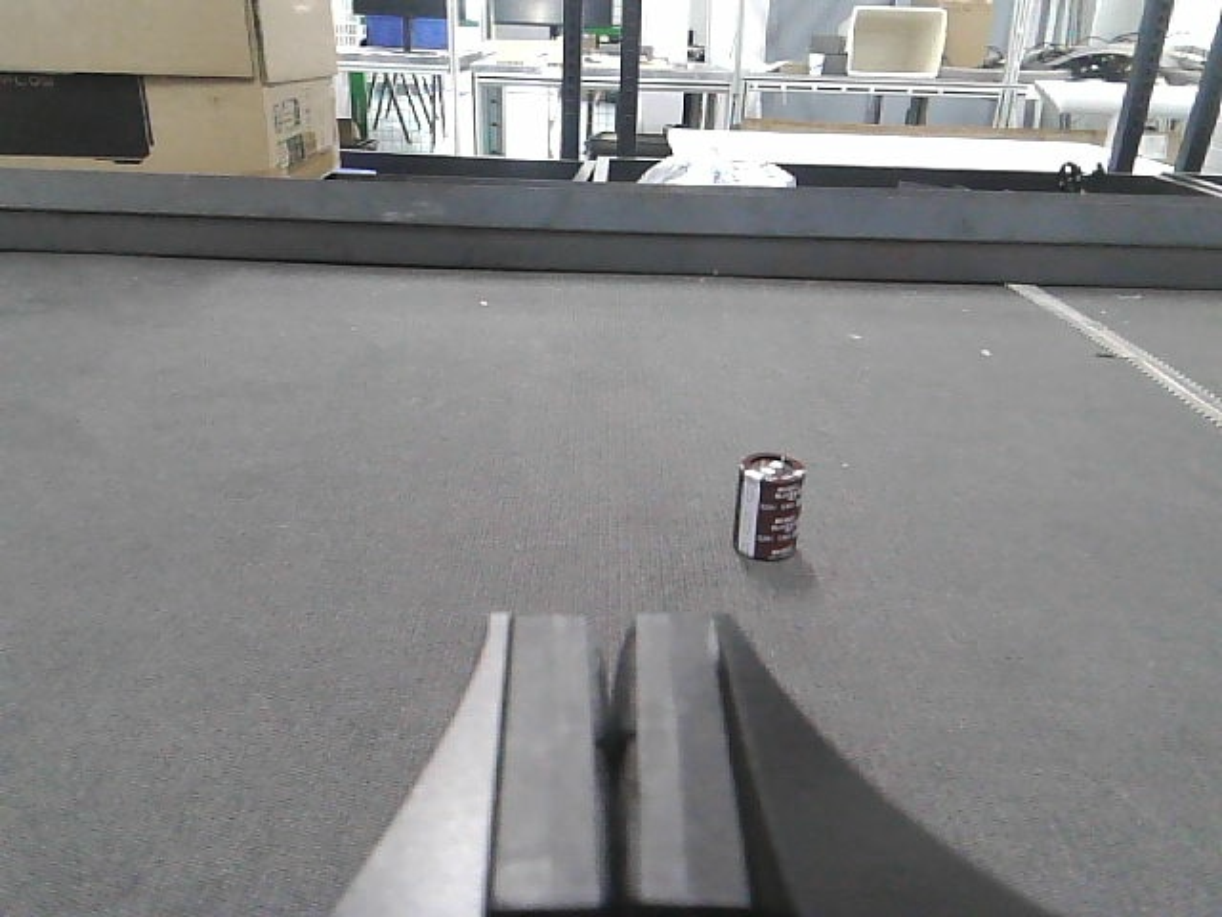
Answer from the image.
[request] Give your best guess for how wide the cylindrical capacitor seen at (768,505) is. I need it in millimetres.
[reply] 29
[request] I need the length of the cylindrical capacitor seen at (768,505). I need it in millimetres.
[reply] 51
